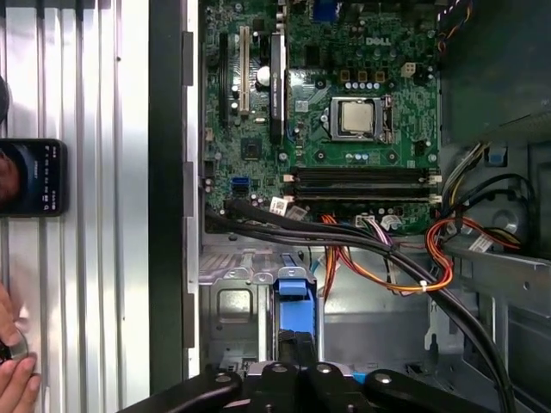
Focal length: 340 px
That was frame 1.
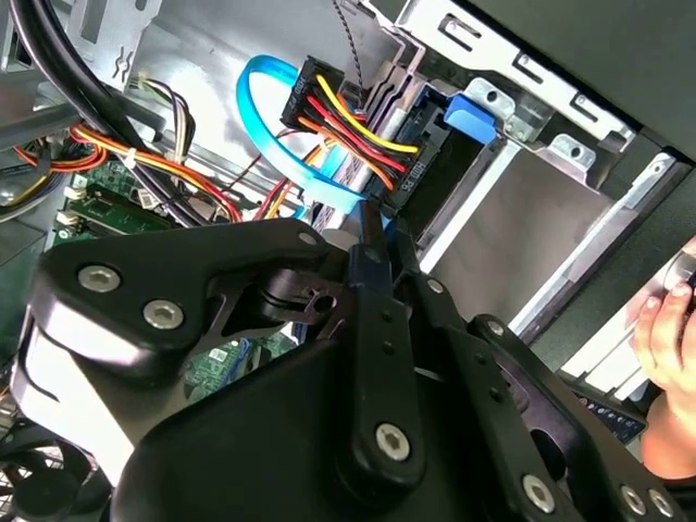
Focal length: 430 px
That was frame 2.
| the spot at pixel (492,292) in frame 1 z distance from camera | 10.7in |
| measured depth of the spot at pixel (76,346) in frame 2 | 2.6in |
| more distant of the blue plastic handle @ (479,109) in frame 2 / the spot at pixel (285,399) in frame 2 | the blue plastic handle @ (479,109) in frame 2 |
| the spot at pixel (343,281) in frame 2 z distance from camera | 4.5in |
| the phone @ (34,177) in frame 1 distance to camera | 13.5in |
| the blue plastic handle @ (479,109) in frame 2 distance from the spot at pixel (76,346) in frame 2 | 5.0in |
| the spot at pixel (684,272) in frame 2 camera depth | 13.7in |
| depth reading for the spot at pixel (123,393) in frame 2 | 2.6in |
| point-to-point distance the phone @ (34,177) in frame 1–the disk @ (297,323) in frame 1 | 12.1in |
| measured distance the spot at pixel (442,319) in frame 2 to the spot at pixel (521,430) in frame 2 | 1.4in |
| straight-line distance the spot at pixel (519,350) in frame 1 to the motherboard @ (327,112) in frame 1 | 10.4in |
